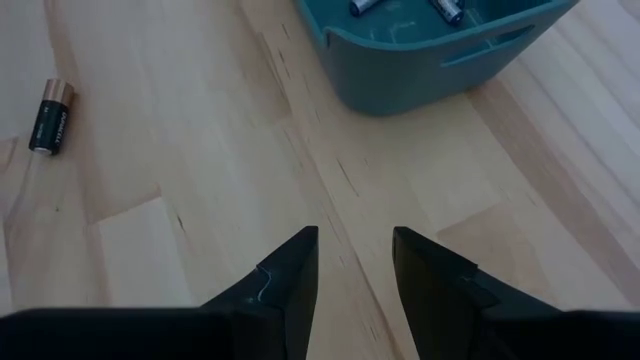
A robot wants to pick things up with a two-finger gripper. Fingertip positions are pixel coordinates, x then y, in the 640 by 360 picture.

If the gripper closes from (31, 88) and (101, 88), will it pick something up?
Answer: Yes

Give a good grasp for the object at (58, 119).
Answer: [[31, 119], [84, 118]]

